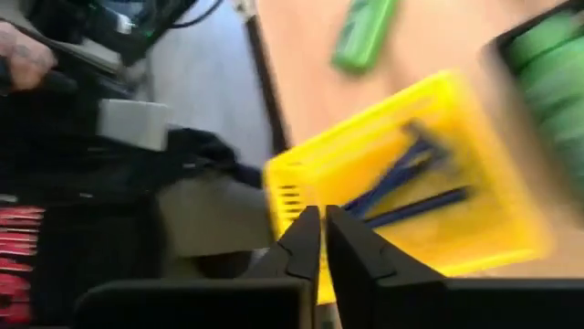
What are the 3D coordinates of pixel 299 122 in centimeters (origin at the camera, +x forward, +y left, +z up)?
(28.6, -0.2, 4.1)

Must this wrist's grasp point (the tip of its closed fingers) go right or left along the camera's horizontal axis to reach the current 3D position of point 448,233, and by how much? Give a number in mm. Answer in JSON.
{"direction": "right", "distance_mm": 90}

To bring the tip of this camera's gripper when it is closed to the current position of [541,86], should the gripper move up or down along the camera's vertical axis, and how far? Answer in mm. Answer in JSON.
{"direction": "up", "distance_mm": 56}

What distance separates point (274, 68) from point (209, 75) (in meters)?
1.06

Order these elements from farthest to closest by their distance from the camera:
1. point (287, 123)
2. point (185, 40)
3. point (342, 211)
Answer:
point (185, 40) → point (287, 123) → point (342, 211)

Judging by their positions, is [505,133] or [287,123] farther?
[287,123]

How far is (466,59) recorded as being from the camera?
20.8cm

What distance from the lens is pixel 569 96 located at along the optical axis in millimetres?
131

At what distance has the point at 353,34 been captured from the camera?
238 mm

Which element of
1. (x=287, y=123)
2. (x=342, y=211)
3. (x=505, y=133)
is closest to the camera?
(x=342, y=211)

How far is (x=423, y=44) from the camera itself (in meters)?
0.23

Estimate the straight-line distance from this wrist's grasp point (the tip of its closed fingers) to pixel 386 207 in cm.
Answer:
12.6

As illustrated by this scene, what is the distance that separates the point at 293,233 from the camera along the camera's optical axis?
0.08m

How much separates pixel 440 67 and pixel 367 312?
207mm

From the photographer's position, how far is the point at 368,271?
61 mm

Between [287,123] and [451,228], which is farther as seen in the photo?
[287,123]

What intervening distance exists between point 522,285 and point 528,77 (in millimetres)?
154

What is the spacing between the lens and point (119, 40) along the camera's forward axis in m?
0.48

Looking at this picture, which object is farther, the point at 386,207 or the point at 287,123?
the point at 287,123

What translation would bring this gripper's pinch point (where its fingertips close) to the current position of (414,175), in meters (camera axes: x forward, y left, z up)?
(0.094, -0.070, 0.011)

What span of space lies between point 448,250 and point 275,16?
283 mm

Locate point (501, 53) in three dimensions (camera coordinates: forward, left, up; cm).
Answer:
(16.2, -11.2, 6.1)

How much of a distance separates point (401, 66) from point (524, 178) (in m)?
0.12

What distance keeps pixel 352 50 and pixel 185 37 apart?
1.43 meters

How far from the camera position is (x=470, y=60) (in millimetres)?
207

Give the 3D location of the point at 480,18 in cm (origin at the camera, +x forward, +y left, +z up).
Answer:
(20.7, -12.8, 10.3)

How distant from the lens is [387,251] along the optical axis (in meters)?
0.07
